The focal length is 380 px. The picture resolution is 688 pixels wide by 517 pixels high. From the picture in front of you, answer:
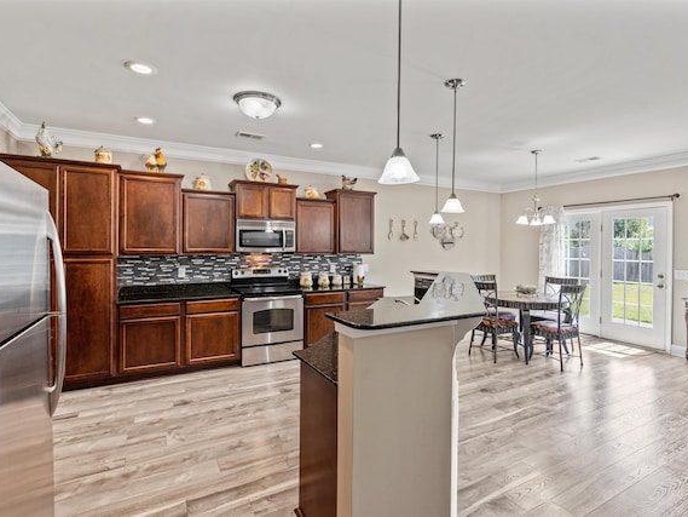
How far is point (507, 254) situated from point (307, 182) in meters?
4.07

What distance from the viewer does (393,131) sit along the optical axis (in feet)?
12.9

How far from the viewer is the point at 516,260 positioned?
680cm

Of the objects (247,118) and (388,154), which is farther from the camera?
(388,154)

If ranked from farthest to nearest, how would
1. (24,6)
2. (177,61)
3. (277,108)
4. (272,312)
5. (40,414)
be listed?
(272,312), (277,108), (177,61), (24,6), (40,414)

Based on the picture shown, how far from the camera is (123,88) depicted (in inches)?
115

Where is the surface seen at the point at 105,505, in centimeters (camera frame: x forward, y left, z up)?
(204, 127, -132)

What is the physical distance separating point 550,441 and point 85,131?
514 cm

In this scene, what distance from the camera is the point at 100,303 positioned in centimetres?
368

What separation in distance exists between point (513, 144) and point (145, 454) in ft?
15.1

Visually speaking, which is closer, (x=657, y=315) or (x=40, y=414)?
(x=40, y=414)

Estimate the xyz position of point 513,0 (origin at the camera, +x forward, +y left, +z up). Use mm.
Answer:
(1822, -831, 1263)

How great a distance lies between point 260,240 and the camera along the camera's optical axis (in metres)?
4.71

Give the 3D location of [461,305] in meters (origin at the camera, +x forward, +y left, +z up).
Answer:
(1.75, -0.55, -0.22)

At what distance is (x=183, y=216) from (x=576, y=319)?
490 centimetres

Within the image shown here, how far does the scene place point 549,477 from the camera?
2232mm

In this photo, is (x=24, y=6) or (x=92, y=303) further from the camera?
(x=92, y=303)

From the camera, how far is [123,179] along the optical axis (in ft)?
12.9

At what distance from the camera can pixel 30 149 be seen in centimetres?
396

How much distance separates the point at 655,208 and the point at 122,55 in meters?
6.19

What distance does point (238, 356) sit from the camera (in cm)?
436

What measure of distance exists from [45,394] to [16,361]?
0.37 metres

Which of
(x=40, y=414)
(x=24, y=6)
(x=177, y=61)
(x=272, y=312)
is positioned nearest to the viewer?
(x=40, y=414)
